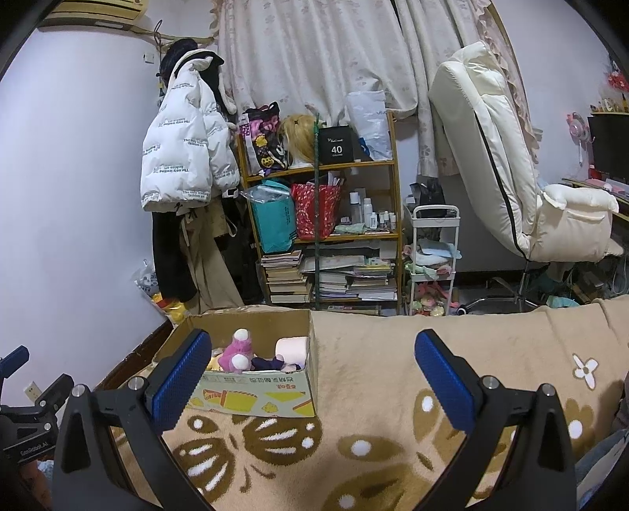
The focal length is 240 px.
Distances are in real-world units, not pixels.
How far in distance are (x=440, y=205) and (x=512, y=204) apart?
28.8 cm

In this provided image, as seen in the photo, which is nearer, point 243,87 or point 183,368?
point 183,368

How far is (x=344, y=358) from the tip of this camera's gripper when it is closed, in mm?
335

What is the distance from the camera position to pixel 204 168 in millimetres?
802

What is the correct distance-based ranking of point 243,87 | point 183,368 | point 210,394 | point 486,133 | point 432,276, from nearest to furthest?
1. point 183,368
2. point 210,394
3. point 486,133
4. point 432,276
5. point 243,87

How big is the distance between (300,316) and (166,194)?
653mm

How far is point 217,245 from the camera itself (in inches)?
44.92

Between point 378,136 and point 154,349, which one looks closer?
point 378,136

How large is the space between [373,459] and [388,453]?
0.022 m

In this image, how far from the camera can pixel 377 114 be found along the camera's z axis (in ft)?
2.857

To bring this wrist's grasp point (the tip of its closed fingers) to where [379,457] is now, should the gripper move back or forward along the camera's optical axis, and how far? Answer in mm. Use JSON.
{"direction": "forward", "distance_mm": 104}

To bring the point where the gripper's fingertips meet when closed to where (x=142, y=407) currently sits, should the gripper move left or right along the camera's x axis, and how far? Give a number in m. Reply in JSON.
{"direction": "left", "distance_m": 0.055}

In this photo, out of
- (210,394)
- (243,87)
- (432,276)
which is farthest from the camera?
(243,87)

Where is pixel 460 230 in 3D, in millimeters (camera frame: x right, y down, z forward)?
(836, -176, 1192)

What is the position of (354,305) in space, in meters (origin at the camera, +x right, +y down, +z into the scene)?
(0.208, 0.229, 1.223)

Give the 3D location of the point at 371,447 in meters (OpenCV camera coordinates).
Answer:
(0.079, 0.253, 0.252)

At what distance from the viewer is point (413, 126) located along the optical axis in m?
1.038

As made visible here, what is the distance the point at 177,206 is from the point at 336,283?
2.673 feet

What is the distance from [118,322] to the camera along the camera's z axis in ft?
2.968

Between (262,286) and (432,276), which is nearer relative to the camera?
(432,276)

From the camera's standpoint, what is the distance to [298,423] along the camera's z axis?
1.001 feet

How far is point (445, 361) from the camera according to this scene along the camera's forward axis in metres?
0.077

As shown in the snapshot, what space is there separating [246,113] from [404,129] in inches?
30.98

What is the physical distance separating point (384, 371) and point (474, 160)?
76.2 centimetres

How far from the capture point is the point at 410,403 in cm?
30.5

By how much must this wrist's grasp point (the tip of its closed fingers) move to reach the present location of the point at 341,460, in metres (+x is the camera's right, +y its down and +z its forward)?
(0.036, 0.228, 0.110)

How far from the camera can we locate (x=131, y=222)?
992 millimetres
